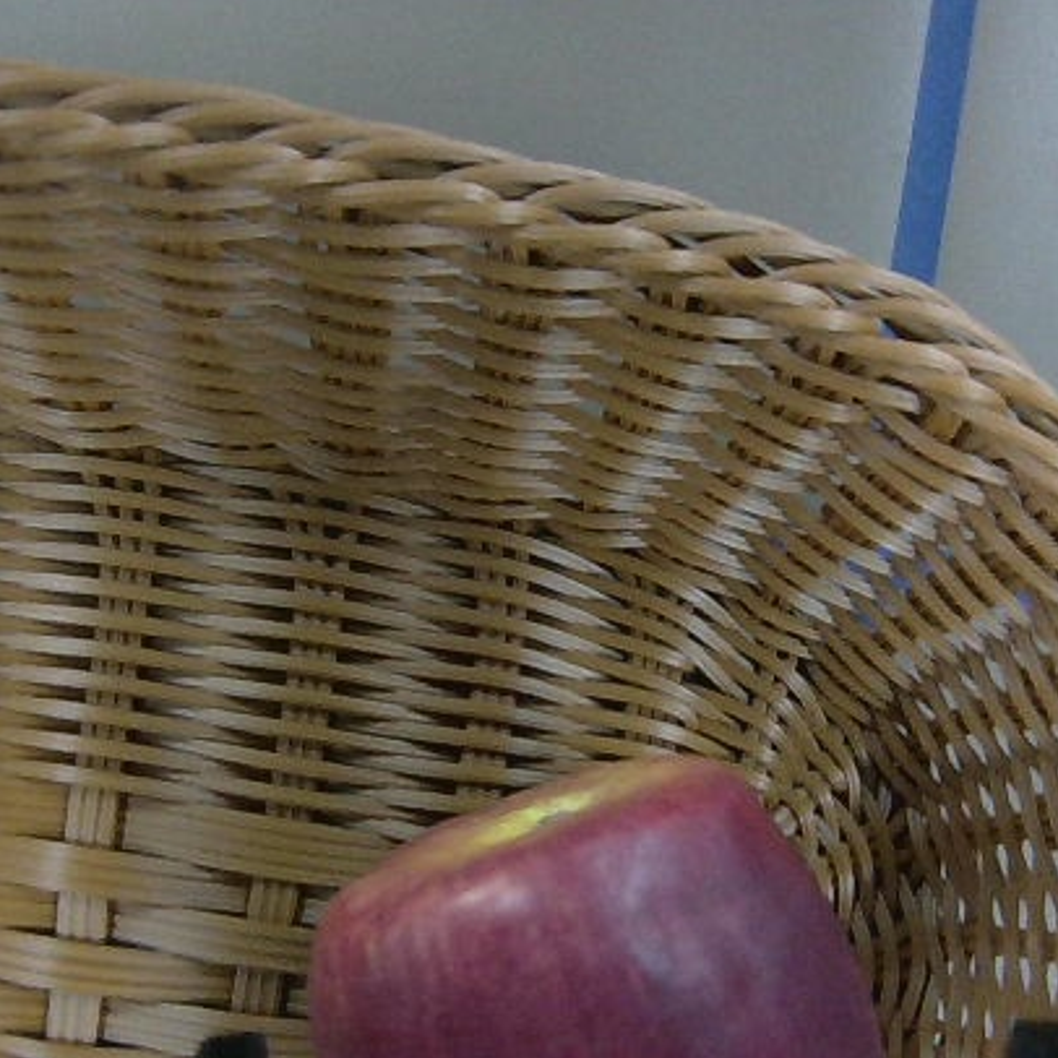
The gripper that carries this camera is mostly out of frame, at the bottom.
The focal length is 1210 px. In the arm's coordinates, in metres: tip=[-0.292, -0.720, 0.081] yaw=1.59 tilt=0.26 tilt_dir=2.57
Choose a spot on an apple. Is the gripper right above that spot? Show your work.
Apple: at (598, 1025)
Going straight down, the gripper lands at: (627, 1051)
Gap right in the image ~ -0.004 m
Gap up in the image ~ 0.004 m
Image right, in the arm's axes = (cos(yaw), sin(yaw)) = (cos(1.59), sin(1.59)) = (-0.019, 1.000)
Image up, in the arm's axes = (-sin(yaw), cos(yaw)) = (-1.000, -0.019)
Move = gap right * image right + gap up * image up = -0.004 * (-0.019, 1.000) + 0.004 * (-1.000, -0.019) = (-0.004, -0.004) m
Goal = tip + move = (-0.292, -0.720) + (-0.004, -0.004) = (-0.296, -0.724) m
Distance to move = sqrt((-0.004)**2 + (-0.004)**2) = 0.006 m
Lined up (within 0.02 m)? 0.006 < 0.02, so yes
